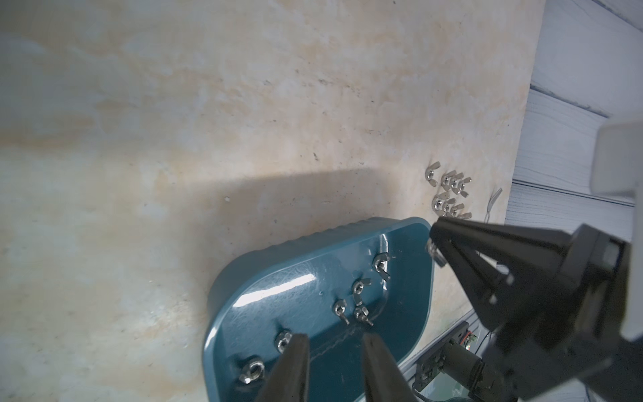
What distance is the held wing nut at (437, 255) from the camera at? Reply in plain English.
Looking through the camera, the held wing nut at (437, 255) is about 7.2 inches away.
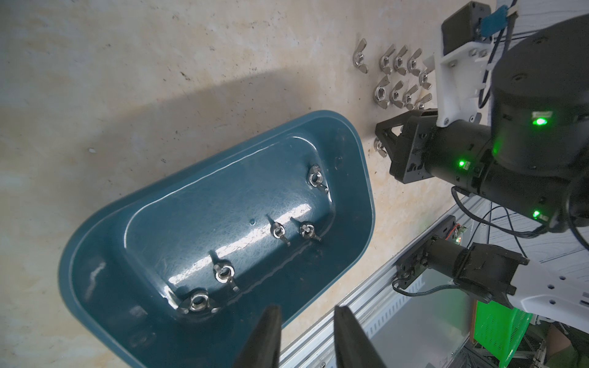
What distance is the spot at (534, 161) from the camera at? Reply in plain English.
Looking through the camera, the spot at (534, 161) is about 5.1 inches away.
